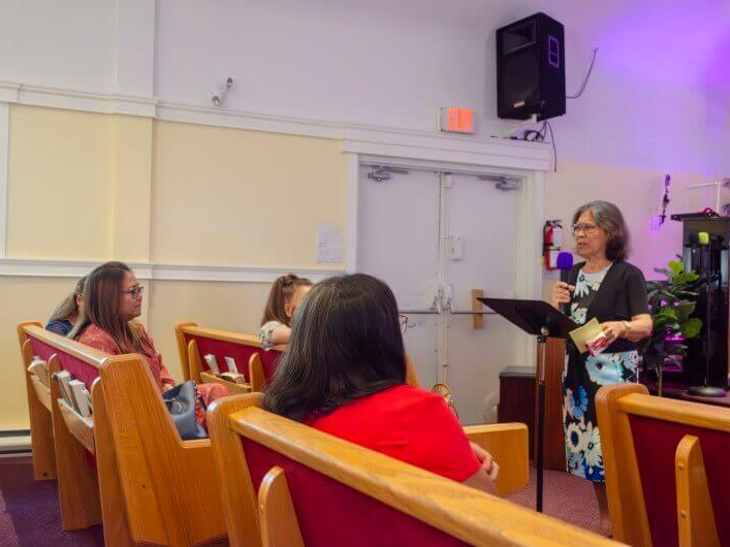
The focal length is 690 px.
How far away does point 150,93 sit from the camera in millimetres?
4354

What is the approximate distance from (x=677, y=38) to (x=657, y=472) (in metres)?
6.12

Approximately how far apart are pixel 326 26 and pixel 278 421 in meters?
4.36

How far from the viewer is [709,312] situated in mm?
4353

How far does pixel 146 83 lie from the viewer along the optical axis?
434 centimetres

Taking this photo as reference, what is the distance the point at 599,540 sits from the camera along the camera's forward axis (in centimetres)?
58

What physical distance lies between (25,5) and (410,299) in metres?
3.17

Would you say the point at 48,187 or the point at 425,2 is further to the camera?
the point at 425,2

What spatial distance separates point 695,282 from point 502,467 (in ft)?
9.32

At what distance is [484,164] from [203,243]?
2261 millimetres

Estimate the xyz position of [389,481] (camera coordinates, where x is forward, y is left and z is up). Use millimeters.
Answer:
(753, -27, -226)

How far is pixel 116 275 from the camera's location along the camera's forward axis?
274 cm

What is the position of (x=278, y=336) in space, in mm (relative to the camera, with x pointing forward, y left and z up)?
(2783, 347, -255)

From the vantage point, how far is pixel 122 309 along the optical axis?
2.73 m

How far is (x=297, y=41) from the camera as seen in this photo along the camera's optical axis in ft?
15.9

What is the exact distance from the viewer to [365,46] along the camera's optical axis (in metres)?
5.04

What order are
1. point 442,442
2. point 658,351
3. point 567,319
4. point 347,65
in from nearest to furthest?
point 442,442 → point 567,319 → point 658,351 → point 347,65

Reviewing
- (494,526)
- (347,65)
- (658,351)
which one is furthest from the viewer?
(347,65)

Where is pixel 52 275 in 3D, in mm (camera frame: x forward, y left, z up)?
(4135, 1853, -9)

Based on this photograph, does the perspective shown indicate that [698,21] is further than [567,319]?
Yes

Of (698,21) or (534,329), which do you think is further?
(698,21)

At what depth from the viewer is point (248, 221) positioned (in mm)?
4673

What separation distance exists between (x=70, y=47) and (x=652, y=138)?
478 cm
